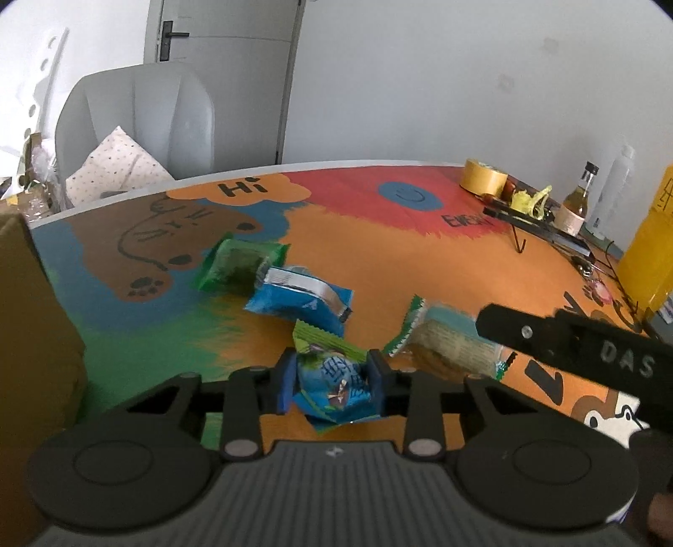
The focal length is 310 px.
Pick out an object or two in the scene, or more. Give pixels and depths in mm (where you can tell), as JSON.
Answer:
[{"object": "colourful table mat", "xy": [379, 253], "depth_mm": 281}, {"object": "tape roll", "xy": [484, 179], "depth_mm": 463}, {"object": "green packet", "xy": [240, 267], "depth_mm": 193}, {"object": "small bottle", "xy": [578, 204], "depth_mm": 398}, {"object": "yellow bag", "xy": [650, 253]}, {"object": "grey chair", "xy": [139, 118], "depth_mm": 676}]

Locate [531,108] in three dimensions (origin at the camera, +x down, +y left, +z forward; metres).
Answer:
(-0.491, -0.562, 0.653)

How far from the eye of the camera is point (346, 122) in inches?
52.00

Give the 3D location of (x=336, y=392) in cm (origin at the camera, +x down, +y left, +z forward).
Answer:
(4.9, -0.1, 13.4)

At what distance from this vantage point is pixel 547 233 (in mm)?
392

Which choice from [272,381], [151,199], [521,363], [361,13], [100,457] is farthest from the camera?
[361,13]

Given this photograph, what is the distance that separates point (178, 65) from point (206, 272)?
2.859ft

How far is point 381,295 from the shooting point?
0.235m

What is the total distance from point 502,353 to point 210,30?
1.847 m

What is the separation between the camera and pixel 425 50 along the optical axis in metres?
0.861

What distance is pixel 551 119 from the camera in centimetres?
61.8

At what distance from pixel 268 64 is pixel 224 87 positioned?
0.953ft

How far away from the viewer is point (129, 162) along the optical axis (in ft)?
2.168

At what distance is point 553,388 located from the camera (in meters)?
0.183

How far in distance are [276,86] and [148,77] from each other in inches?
44.73

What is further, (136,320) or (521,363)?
(521,363)

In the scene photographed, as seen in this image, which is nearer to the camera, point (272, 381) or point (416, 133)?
point (272, 381)

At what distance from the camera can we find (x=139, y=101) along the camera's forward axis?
25.71 inches
